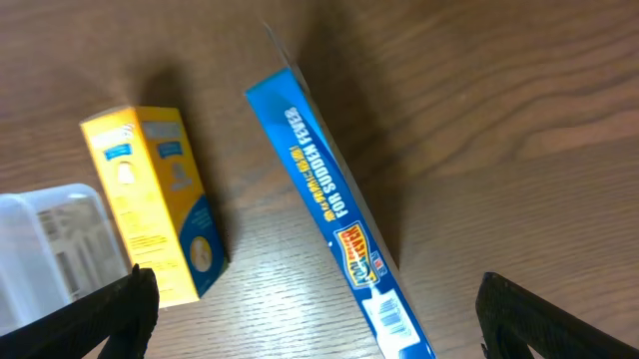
Comparing pixel 91,142 with pixel 260,334, the nearer to the camera is pixel 91,142.
Measured from the camera, pixel 198,49 is 26 cm away.
From the lens, pixel 31,71 is about 27 cm away.
